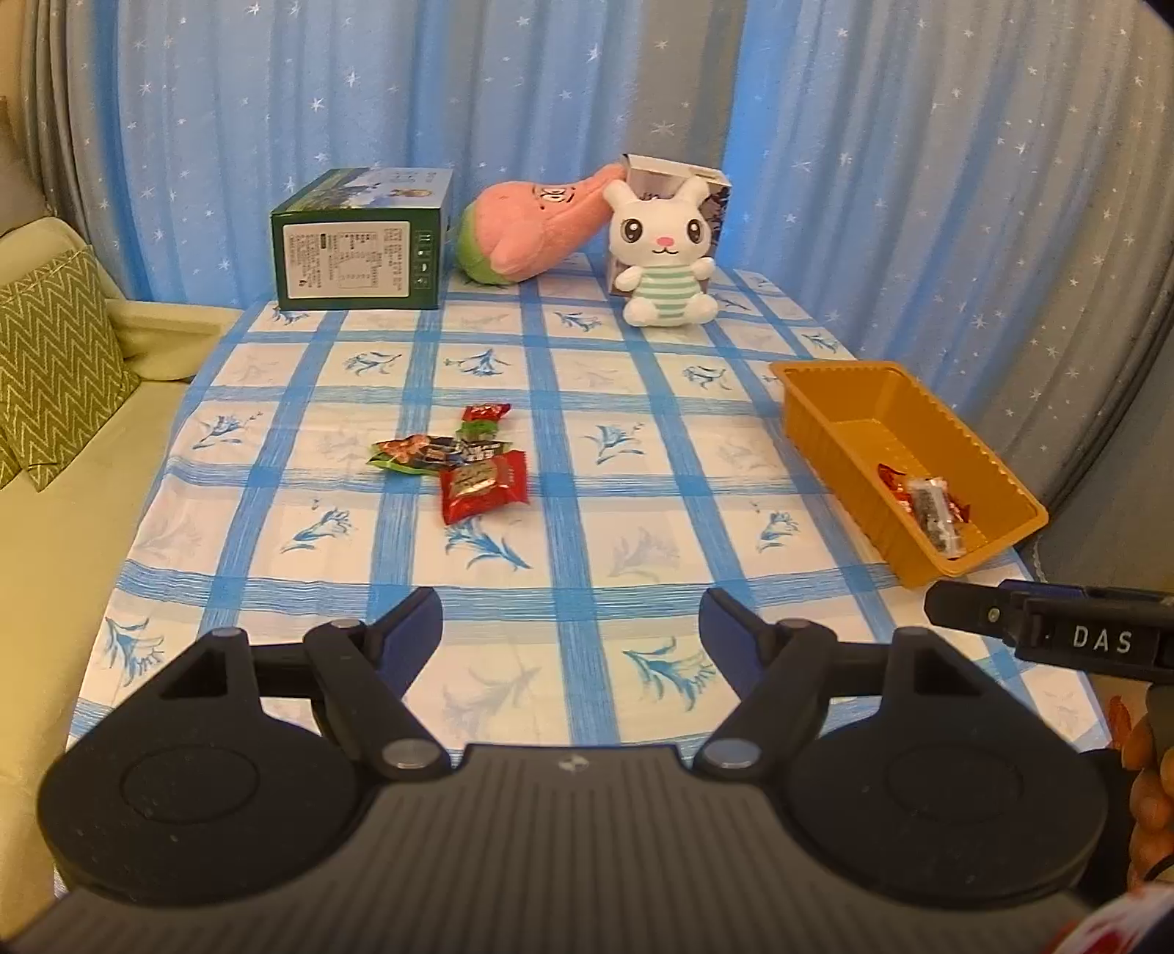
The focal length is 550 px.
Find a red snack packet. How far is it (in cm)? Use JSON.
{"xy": [486, 485], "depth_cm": 38.0}
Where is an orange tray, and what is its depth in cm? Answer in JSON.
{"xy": [850, 415], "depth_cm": 56.5}
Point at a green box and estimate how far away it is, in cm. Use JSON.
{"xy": [360, 236], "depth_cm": 55.0}
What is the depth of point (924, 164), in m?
0.693
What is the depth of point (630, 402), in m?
0.531
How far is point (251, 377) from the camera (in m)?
0.478
